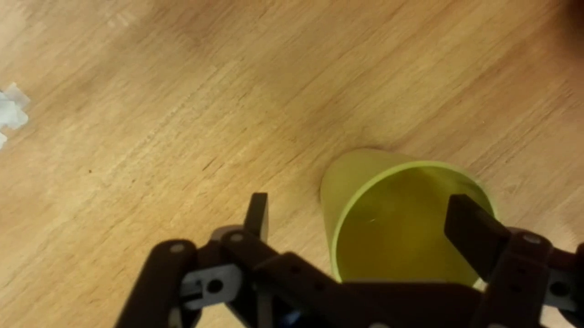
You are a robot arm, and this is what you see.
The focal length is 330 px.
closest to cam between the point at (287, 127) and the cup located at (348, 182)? The cup located at (348, 182) is closer.
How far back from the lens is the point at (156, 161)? Its depth is about 20.8 cm.
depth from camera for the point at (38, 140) It's roughly 19.8 cm from the lens.
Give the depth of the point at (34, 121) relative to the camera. 19.5 cm, roughly.
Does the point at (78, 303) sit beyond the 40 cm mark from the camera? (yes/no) No
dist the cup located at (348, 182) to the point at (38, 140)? My estimate is 18.2 cm.
